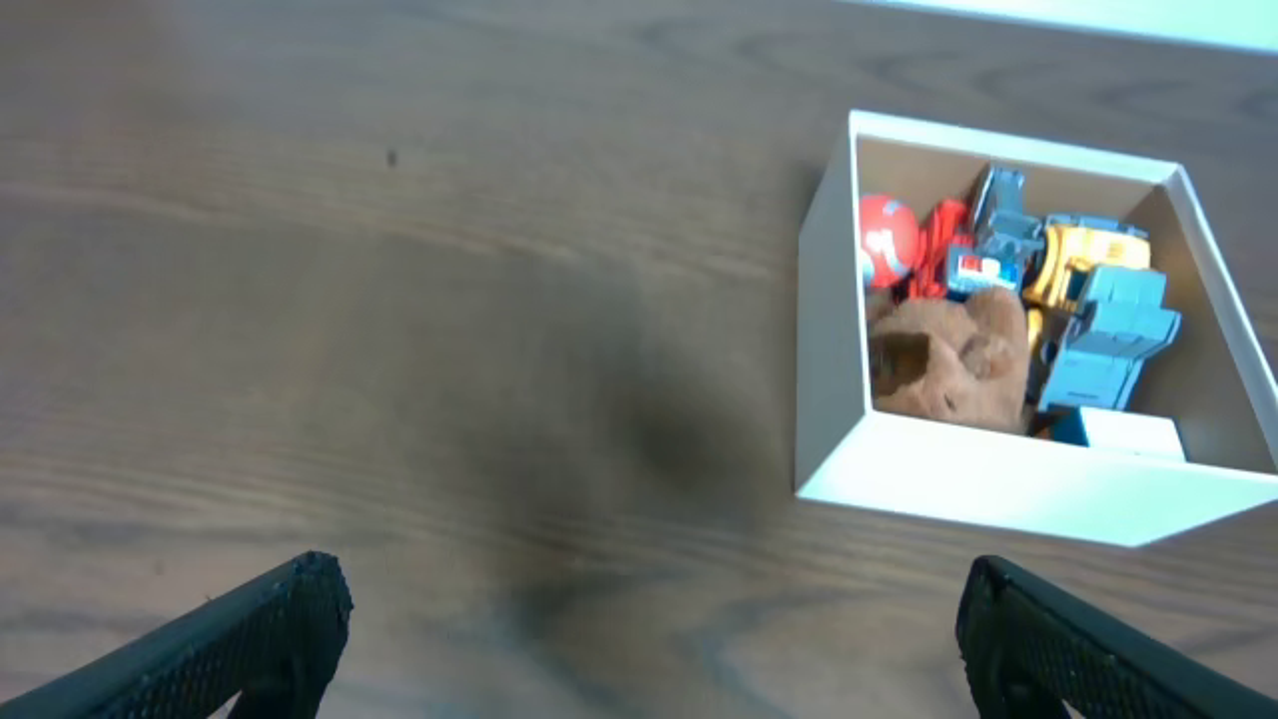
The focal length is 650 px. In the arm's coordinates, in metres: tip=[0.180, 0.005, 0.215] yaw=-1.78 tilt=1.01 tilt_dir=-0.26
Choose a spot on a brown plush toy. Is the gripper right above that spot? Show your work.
Brown plush toy: at (947, 346)
Going straight down, the gripper lands at: (596, 700)
Gap right in the picture ≈ 0.144 m
Gap up in the picture ≈ 0.132 m
Picture right, in the arm's axes = (cos(yaw), sin(yaw)) = (cos(-1.78), sin(-1.78)) = (-0.208, -0.978)
Picture up, in the arm's axes = (-sin(yaw), cos(yaw)) = (0.978, -0.208)
Move = gap right × picture right + gap up × picture up = 0.144 × (-0.208, -0.978) + 0.132 × (0.978, -0.208) = (0.099, -0.168) m
New position = tip + move = (0.180, 0.005) + (0.099, -0.168) = (0.279, -0.163) m
Length of the move = √(0.099² + (-0.168)²) = 0.195 m
Lined up (within 0.02 m)? 0.195 ≥ 0.02, so no
